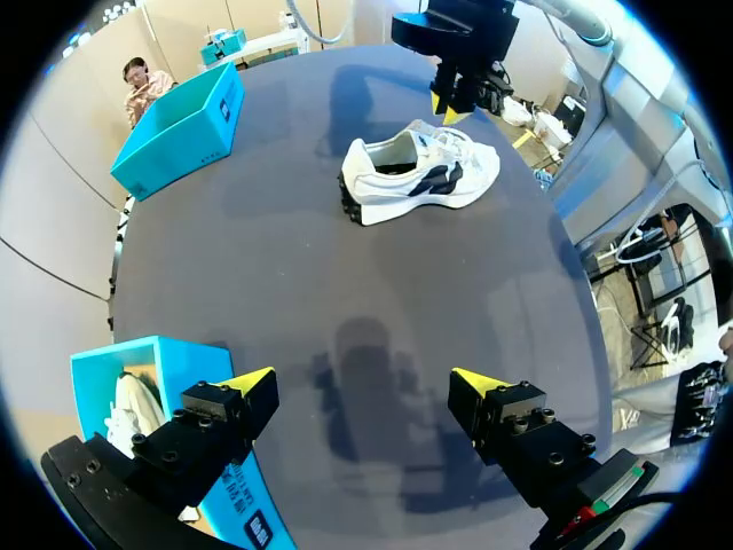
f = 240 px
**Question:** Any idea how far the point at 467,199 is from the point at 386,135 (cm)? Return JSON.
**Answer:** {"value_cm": 21.7}

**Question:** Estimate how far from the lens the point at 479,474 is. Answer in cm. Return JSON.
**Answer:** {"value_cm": 23.6}

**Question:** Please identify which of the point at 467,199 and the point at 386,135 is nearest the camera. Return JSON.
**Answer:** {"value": "point at 467,199"}

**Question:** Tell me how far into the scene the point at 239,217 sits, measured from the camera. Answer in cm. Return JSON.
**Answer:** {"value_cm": 36.6}

